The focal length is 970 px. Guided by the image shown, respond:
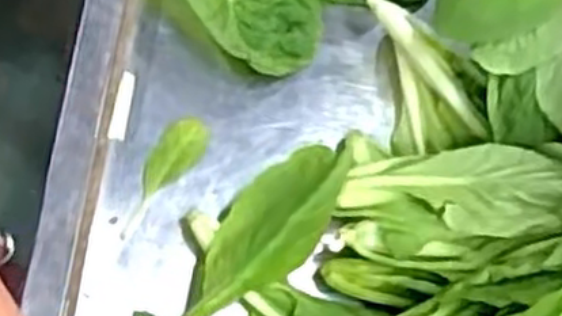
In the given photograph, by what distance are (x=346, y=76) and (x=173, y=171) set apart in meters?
0.106

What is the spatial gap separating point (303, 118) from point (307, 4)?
0.197 ft

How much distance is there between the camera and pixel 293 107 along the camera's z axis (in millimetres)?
497

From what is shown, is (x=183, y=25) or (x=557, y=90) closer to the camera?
(x=557, y=90)

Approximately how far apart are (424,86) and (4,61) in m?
1.021

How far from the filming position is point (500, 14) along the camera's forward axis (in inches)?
17.45

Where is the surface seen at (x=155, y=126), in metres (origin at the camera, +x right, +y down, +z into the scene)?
(-0.063, -0.016, 0.483)

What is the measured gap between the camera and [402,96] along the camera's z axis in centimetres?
50.5

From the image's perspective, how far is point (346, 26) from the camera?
0.519 meters

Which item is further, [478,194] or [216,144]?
[216,144]

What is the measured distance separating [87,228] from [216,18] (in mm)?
123

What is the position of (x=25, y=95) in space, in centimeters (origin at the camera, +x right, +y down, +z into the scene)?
(-37.8, -9.3, 139.7)

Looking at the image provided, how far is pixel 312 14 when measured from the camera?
1.657 feet

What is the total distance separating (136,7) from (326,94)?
110 mm

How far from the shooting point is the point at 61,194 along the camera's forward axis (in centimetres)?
43.9

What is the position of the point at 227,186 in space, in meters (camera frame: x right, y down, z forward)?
(-0.027, 0.014, 0.476)

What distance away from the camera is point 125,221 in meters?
0.463

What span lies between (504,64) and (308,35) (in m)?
0.103

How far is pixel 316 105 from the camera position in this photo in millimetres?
501

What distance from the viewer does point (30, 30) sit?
1.382m
